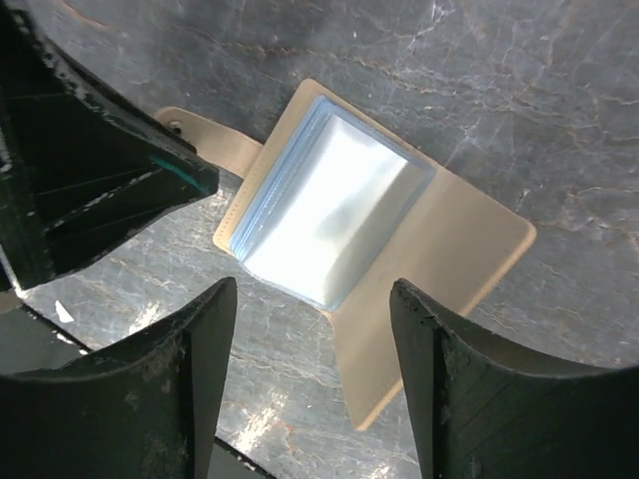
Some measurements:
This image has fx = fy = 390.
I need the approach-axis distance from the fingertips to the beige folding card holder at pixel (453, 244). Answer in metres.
0.022
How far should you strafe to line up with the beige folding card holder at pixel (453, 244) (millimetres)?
60 right
